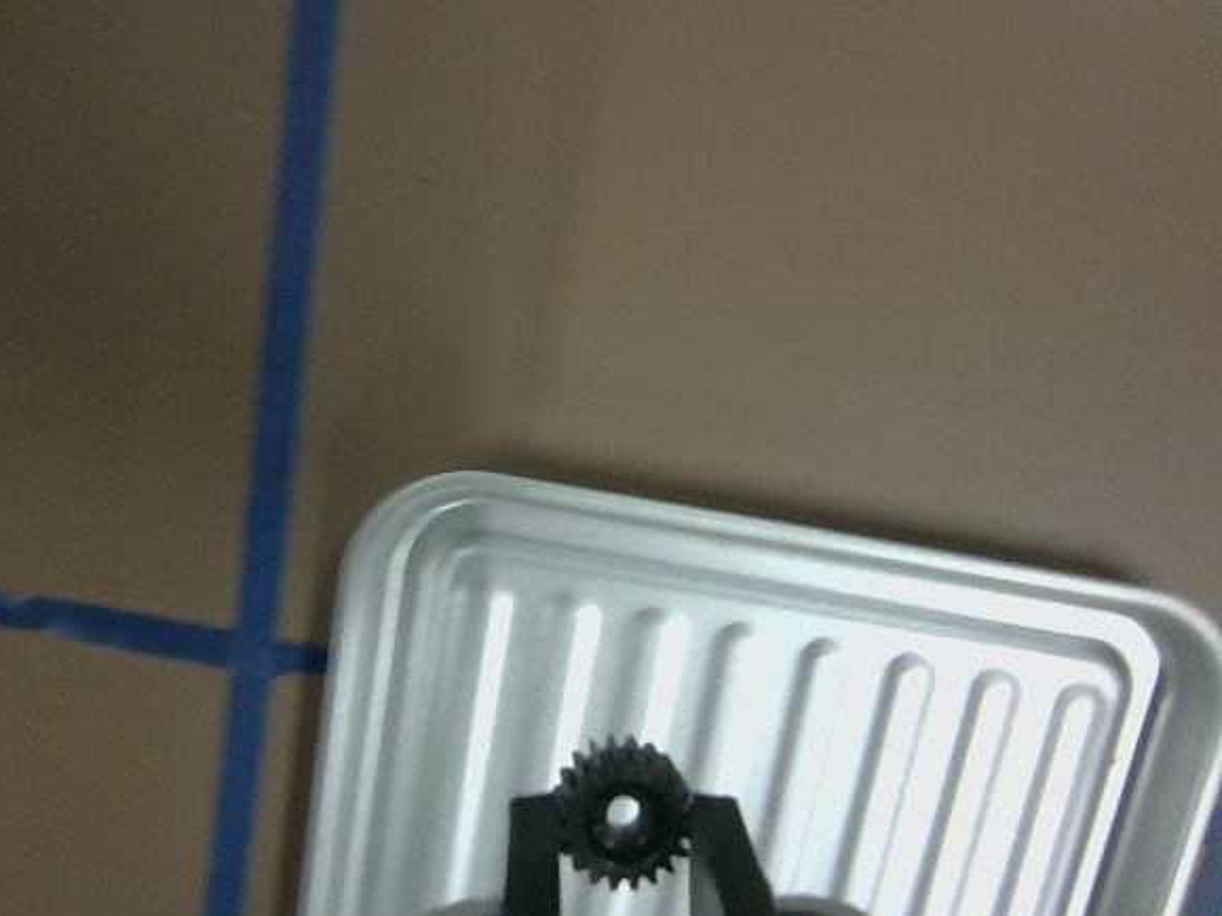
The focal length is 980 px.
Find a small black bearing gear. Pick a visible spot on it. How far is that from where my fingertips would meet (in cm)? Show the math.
Where the fingertips would meet: pixel (623, 860), depth ≈ 16.0 cm
Small black bearing gear: pixel (623, 800), depth ≈ 15.7 cm
Ahead = object depth − fingertip depth = 15.7 − 16.0 = -0.3 cm
Right of the fingertips ≈ 0.0 cm
Down from the fingertips ≈ -1.1 cm
Total distance = √(ahead² + right² + down²) = √((-0.3)² + 0.0² + (-1.1)²) = 1.1 cm
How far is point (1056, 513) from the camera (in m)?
0.221
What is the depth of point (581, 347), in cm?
21.4
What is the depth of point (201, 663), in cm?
22.8
